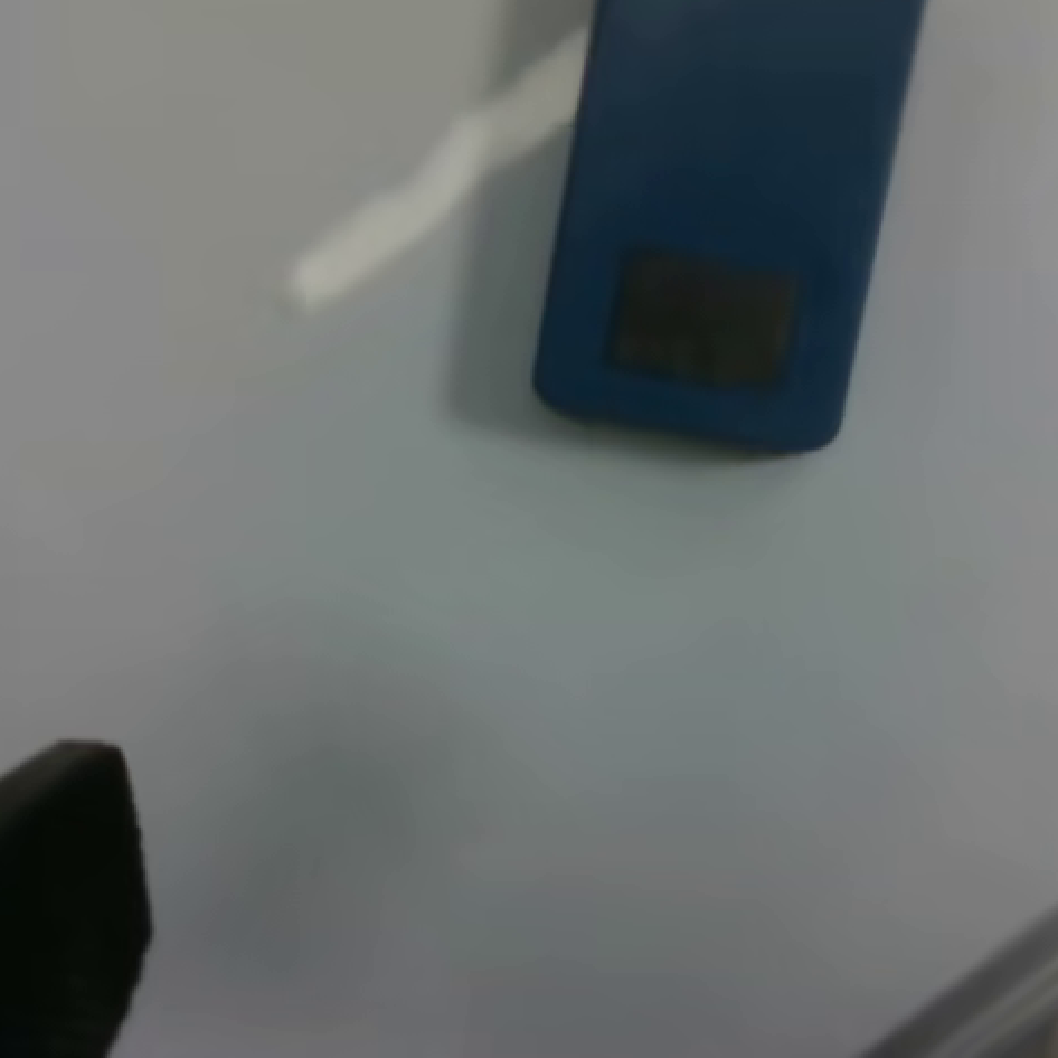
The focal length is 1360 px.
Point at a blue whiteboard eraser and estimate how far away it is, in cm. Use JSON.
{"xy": [732, 209], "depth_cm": 22.4}
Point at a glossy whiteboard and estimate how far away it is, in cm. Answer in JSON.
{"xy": [325, 609], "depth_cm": 24.6}
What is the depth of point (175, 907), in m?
0.249
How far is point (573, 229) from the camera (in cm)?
22.4
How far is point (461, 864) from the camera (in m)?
0.253
